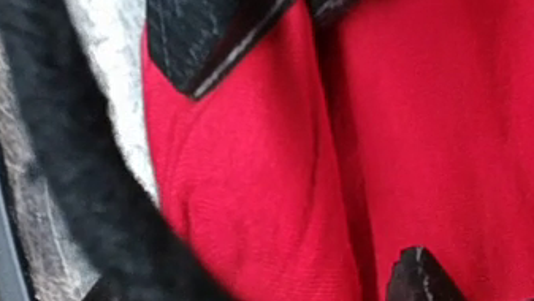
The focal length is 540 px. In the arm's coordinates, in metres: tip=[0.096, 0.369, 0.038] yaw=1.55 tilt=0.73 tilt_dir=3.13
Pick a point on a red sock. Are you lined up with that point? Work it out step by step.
Red sock: at (482, 133)
Where the gripper would land if it went straight down: (275, 273)
Gap right in the image ≈ 0.042 m
Gap up in the image ≈ 0.023 m
Image right, in the arm's axes = (cos(yaw), sin(yaw)) = (cos(1.55), sin(1.55)) = (0.021, 1.000)
Image up, in the arm's axes = (-sin(yaw), cos(yaw)) = (-1.000, 0.021)
Move = gap right × image right + gap up × image up = 0.042 × (0.021, 1.000) + 0.023 × (-1.000, 0.021) = (-0.022, 0.042) m
New position = tip + move = (0.096, 0.369) + (-0.022, 0.042) = (0.074, 0.411) m
Distance to move = √((-0.022)² + 0.042²) = 0.047 m
Lined up (within 0.02 m)? 0.047 ≥ 0.02, so no
